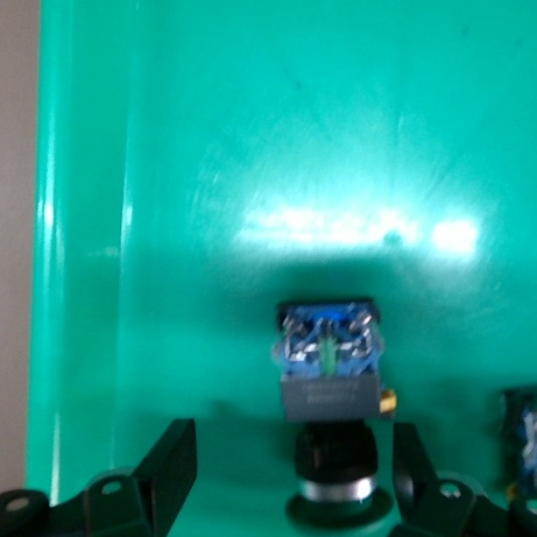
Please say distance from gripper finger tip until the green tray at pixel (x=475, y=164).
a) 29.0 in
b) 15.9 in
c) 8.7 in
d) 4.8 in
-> d
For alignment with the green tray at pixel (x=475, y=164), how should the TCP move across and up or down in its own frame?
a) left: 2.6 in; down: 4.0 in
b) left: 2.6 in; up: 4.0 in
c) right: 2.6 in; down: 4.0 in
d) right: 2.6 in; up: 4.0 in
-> d
